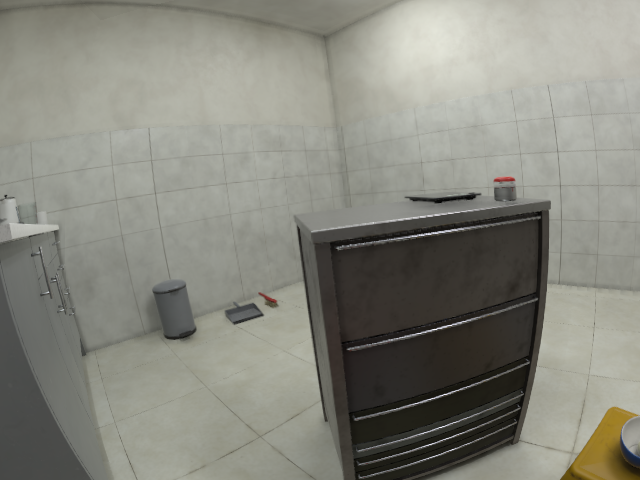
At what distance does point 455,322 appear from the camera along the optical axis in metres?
0.686

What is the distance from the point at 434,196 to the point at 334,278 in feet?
1.444

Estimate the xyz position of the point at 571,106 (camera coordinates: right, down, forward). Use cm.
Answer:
(178.0, -94.5, 167.6)

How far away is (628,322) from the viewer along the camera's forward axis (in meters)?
1.229

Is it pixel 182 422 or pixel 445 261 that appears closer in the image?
pixel 445 261

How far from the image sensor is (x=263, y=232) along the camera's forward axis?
280.6 centimetres

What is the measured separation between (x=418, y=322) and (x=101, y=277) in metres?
2.112

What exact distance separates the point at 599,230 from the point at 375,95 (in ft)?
7.585

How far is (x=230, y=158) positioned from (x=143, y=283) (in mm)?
1211

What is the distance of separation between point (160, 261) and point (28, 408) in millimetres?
1895

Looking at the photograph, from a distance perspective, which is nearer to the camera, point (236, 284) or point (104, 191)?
point (104, 191)

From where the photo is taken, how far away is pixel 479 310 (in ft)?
2.285

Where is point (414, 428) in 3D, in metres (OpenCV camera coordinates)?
(0.245, 0.489, 0.720)

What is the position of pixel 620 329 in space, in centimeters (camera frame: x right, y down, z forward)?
(166.5, 49.6, 120.1)

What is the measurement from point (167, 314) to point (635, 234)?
328.9 cm

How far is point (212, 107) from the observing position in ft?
7.888

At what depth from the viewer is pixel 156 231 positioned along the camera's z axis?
2162mm

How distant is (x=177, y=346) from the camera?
1.897 metres

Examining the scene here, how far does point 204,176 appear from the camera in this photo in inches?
94.59

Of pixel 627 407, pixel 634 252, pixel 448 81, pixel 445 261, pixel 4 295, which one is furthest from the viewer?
pixel 448 81

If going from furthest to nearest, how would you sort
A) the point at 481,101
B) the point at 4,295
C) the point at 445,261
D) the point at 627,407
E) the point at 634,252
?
the point at 481,101
the point at 634,252
the point at 627,407
the point at 445,261
the point at 4,295

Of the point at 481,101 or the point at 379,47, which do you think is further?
the point at 379,47

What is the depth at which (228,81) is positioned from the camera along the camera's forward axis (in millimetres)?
2478
